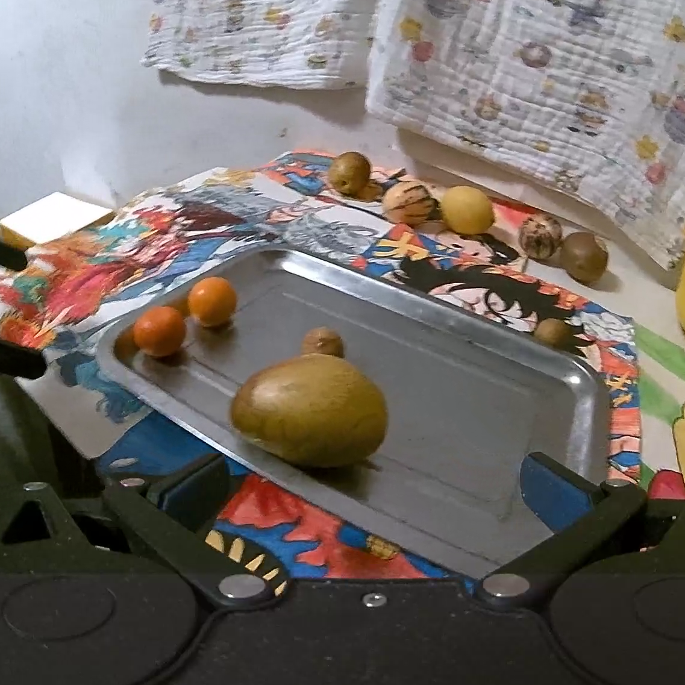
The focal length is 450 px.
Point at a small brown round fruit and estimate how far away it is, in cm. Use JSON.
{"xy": [582, 252], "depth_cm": 43.2}
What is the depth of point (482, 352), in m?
0.322
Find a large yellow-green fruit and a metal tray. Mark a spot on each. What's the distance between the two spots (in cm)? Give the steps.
Large yellow-green fruit: at (311, 409), depth ≈ 18.7 cm
Metal tray: at (475, 393), depth ≈ 28.7 cm
Difference across the image ≈ 9.2 cm
Depth difference = 28.7 − 18.7 = 10.0 cm
Distance = √(difference across the image² + depth difference²) = √(9.2² + 10.0²) = 13.6 cm
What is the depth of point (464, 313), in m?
0.336
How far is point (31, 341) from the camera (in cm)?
25.3
